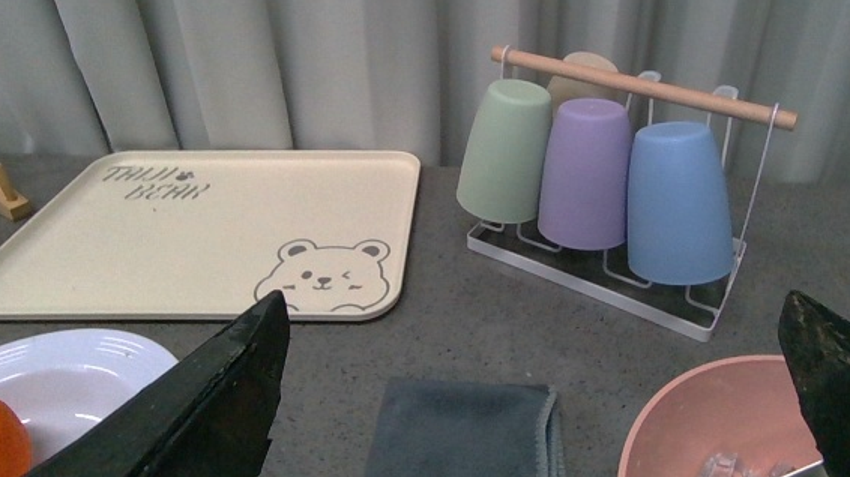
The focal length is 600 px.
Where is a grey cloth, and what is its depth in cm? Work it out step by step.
Position in the image: (467, 453)
Opposite edges: (371, 451), (560, 451)
Apparent span = 560 - 371 = 189 px
True span ~ 12.0 cm
Depth = focal length * true span / apparent span = 600 * 12.0 / 189 = 38.1 cm
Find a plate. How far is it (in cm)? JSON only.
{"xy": [63, 378], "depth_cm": 41.9}
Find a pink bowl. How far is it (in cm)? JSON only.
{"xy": [735, 404], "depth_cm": 33.3}
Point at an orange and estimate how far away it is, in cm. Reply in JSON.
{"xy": [17, 456], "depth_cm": 35.4}
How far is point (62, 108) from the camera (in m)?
0.692
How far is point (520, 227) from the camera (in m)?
0.568
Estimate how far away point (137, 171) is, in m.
0.694
